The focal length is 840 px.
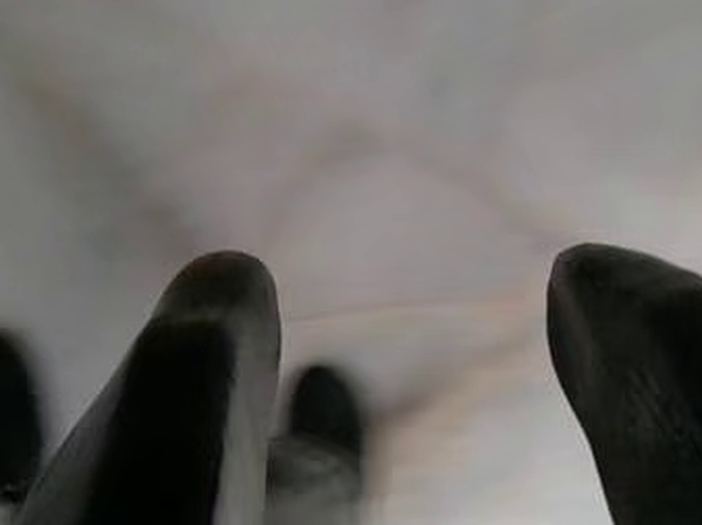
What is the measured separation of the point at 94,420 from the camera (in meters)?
0.07

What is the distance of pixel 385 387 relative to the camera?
2.081ft

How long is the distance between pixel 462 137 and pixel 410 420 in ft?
0.71

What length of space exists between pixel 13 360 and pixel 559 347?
67.3 cm

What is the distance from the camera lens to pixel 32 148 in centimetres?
75.1

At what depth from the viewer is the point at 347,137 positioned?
66.8 centimetres

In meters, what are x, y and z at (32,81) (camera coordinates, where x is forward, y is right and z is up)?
(0.758, -0.294, 0.166)

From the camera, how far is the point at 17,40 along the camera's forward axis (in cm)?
76.2

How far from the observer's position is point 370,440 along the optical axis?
0.63 m

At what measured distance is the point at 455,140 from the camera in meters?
0.64

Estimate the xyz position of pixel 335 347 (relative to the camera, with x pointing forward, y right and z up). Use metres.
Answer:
(0.642, -0.012, -0.065)

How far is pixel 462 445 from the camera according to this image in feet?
2.05

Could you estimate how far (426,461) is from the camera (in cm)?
62.8

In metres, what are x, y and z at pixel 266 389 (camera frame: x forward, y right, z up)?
(0.088, -0.009, -0.013)
